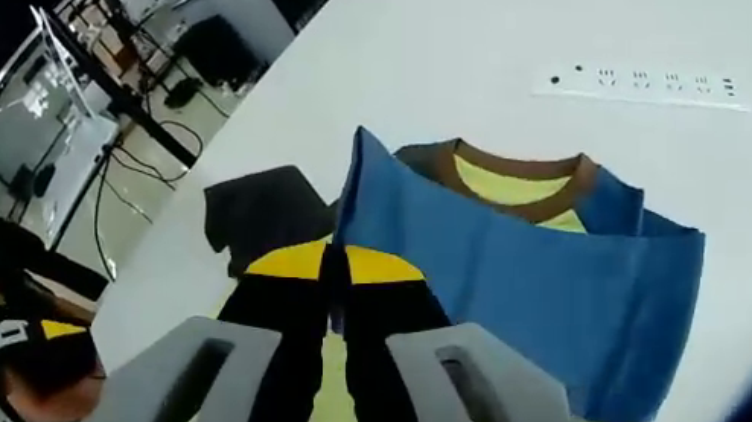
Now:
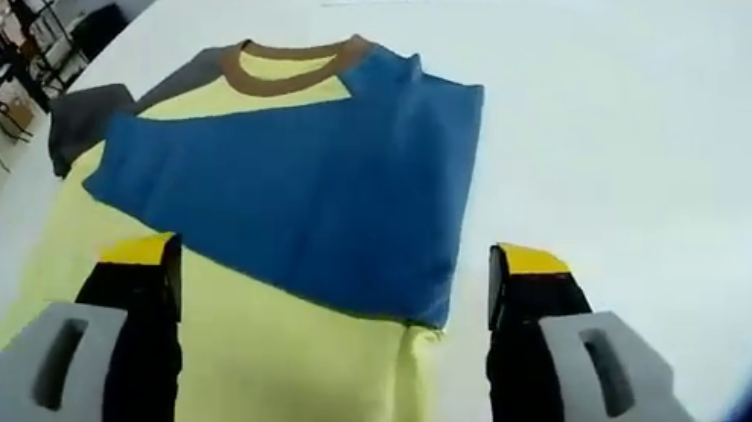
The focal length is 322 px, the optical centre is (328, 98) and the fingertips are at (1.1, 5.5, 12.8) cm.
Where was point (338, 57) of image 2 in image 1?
[571, 182]
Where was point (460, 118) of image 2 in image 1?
[687, 267]
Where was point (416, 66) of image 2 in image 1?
[640, 201]
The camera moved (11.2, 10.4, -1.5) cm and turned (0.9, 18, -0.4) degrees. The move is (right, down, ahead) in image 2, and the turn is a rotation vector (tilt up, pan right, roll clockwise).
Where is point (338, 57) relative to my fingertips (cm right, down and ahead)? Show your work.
Same point in image 1: (571, 182)
Lens distortion: too large to triangulate
Estimated depth ≈ 25.7 cm
Right of the camera = (x - centre x) * depth / focal length = (338 - 328) * 25.7 / 322 = 0.8 cm
Down from the camera = (y - centre y) * depth / focal length = (57 - 98) * 25.7 / 322 = -3.3 cm
From the fingertips = (right, down, depth) - fingertips = (0.8, -3.3, 25.7) - (1.1, 5.5, 12.8) = (-0.3, -8.8, 12.9) cm
Would the fingertips close on that exact spot? no
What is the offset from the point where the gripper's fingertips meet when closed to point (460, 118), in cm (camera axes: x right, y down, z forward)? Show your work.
Same point in image 1: (687, 267)
Lens distortion: too large to triangulate
Estimated depth ≈ 18.3 cm
Right of the camera ≈ 8.0 cm
Down from the camera ≈ 1.2 cm
From the fingertips = (right, down, depth) - fingertips = (8.0, 1.2, 18.3) - (1.1, 5.5, 12.8) = (6.9, -4.3, 5.5) cm
Would the fingertips close on that exact spot? no
